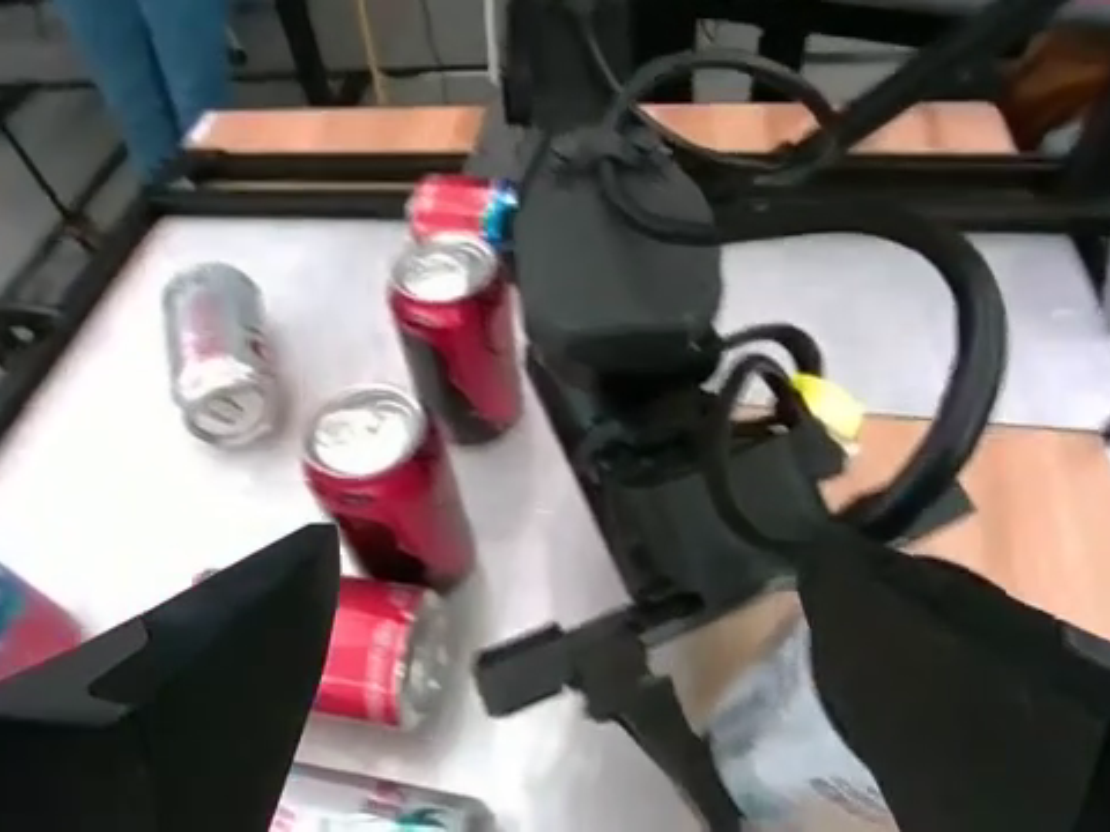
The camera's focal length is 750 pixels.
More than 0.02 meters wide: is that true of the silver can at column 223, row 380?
Yes.
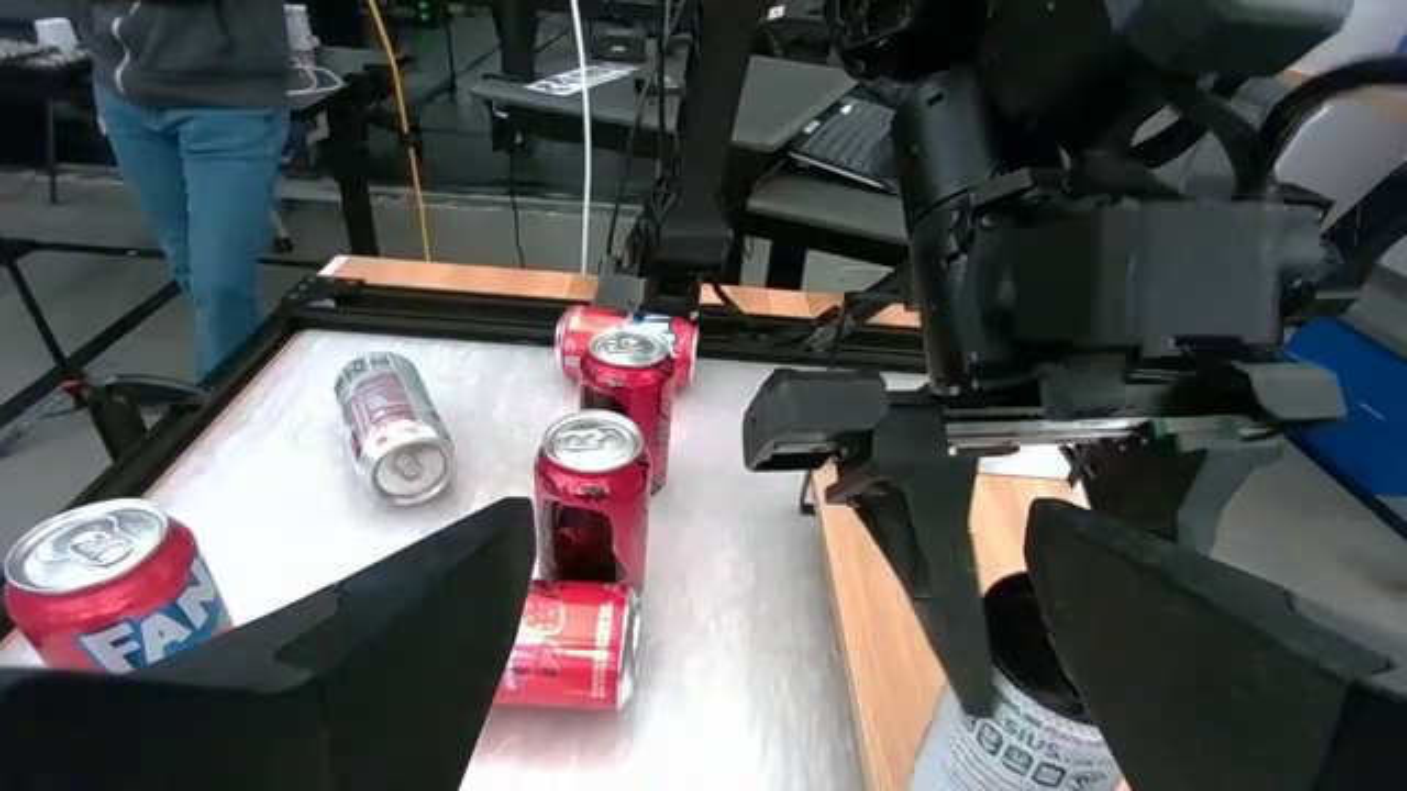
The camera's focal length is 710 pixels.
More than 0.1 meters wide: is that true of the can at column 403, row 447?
No.
